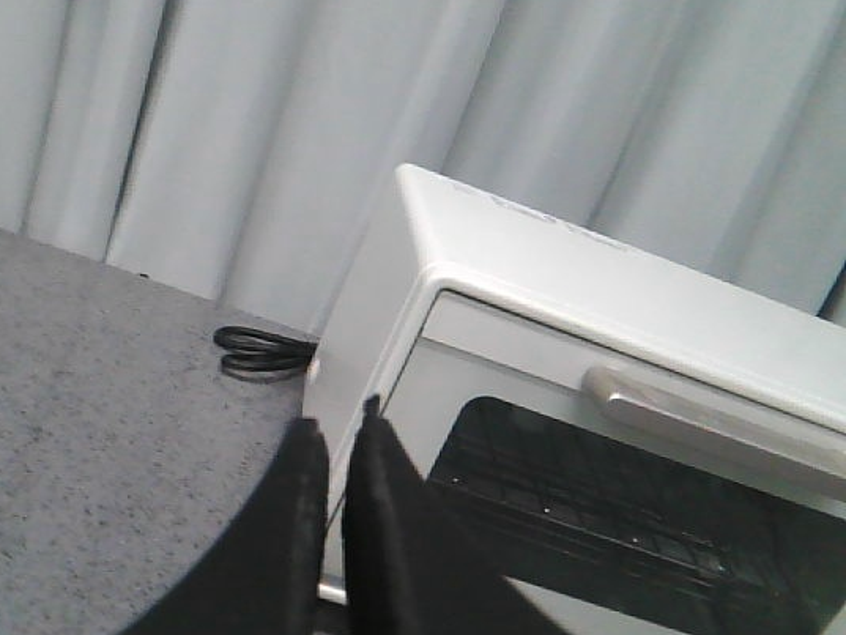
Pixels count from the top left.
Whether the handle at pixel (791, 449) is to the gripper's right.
Yes.
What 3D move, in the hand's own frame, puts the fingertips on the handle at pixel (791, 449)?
Right by 19.7 cm / down by 12.6 cm / forward by 18.8 cm.
